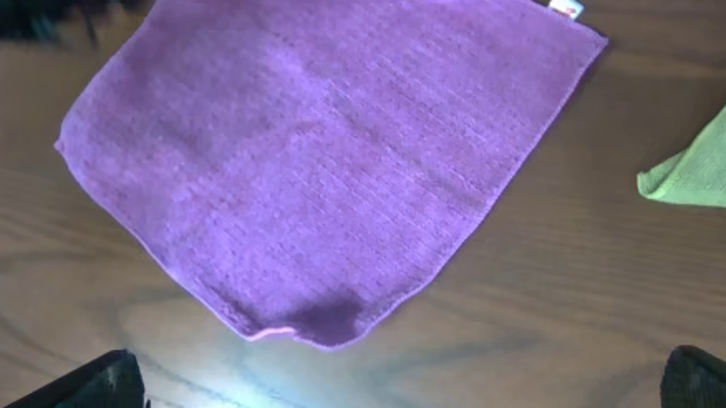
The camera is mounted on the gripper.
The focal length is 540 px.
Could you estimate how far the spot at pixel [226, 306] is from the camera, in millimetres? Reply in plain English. Relative to the camera, the spot at pixel [226, 306] sits at a depth of 367 millimeters.
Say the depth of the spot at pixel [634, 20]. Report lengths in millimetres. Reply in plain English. The distance from the camera to the spot at pixel [634, 20] comes out to 355 millimeters.
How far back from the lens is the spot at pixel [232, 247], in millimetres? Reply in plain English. The spot at pixel [232, 247] is at a depth of 377 millimeters.
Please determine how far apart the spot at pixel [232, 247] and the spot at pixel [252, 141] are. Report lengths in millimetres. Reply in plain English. The spot at pixel [252, 141] lies at a distance from the spot at pixel [232, 247] of about 76 millimeters.
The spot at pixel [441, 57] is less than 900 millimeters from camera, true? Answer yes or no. Yes.
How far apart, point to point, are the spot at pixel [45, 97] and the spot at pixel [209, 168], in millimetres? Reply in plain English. Measured in 3D, the distance from the spot at pixel [45, 97] to the spot at pixel [209, 168] is 156 millimeters.
